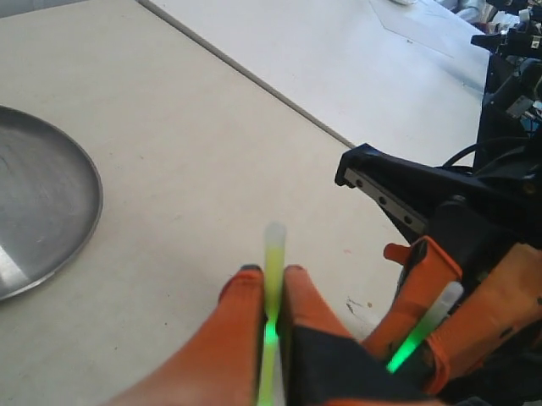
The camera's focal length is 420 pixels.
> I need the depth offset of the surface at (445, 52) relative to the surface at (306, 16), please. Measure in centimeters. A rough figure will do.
25 cm.
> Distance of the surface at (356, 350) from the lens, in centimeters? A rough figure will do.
8 cm.
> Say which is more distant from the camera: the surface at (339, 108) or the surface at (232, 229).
The surface at (339, 108).
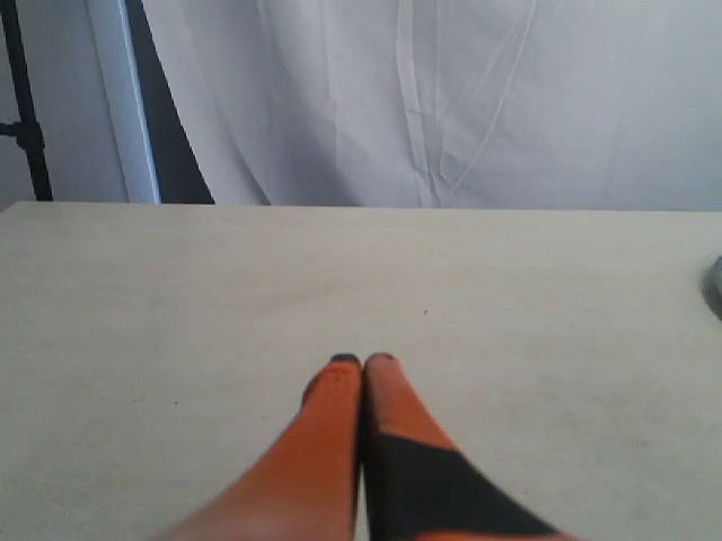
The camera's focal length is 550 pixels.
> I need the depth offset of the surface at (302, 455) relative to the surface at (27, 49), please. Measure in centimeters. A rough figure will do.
-72 cm.
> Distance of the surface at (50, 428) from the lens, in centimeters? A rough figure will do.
37 cm.
